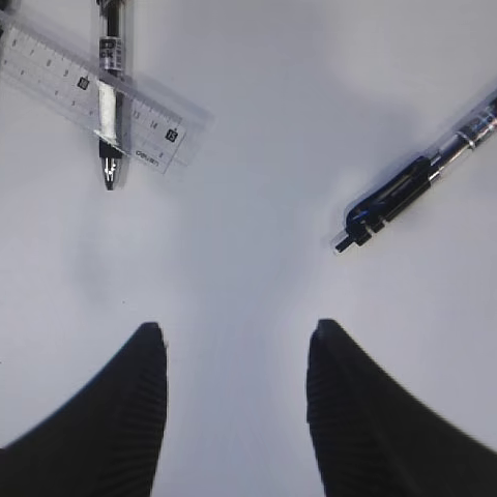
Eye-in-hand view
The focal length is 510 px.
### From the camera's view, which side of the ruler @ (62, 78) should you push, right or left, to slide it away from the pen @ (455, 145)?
right

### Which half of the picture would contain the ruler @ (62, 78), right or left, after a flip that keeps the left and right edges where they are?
left

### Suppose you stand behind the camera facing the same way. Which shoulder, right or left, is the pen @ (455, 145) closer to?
right

